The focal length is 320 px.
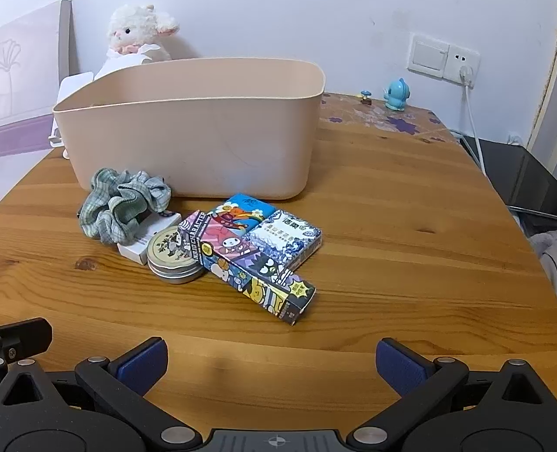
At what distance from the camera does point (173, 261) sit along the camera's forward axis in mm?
248

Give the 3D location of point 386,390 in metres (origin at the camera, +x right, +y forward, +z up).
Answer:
(0.074, 0.191, -0.109)

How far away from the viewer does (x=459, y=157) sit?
19.29 inches

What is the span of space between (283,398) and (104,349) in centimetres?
13.5

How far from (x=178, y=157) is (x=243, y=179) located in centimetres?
6.8

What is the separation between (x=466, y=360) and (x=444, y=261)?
110 mm

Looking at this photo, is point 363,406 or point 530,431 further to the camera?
point 363,406

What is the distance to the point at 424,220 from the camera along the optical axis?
339 millimetres

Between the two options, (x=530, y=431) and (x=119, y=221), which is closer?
(x=530, y=431)

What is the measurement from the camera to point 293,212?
336 mm

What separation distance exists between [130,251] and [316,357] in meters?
0.179

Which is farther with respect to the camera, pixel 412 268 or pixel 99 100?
pixel 99 100

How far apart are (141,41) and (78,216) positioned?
0.442 metres

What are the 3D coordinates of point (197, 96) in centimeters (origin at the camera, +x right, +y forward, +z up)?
(-11.8, 44.8, 19.5)

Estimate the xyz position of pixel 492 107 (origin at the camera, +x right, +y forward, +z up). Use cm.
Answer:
(52.8, 65.0, 31.4)

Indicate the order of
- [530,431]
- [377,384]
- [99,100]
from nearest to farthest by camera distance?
[530,431], [377,384], [99,100]

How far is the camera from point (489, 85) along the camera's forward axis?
61.6 cm

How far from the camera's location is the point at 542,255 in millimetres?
413

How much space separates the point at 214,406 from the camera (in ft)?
0.590

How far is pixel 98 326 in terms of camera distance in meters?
0.219

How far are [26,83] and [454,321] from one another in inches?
38.07

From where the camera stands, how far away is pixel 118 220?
251 millimetres

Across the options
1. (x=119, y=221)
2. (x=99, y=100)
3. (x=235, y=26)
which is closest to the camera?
(x=119, y=221)
